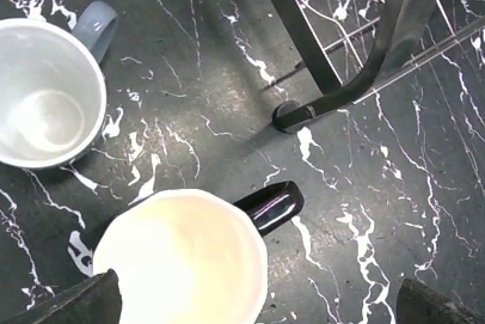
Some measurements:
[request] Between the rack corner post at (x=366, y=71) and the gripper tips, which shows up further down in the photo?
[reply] In the photo, the gripper tips appear further down.
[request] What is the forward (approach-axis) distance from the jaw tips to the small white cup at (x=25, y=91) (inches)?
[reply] 6.4 inches more.
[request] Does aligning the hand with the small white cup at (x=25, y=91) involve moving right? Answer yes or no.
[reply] no
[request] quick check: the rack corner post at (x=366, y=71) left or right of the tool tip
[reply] Right, I think.
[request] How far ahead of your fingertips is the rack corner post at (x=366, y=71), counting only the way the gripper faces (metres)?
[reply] Looks like 0.107 metres.
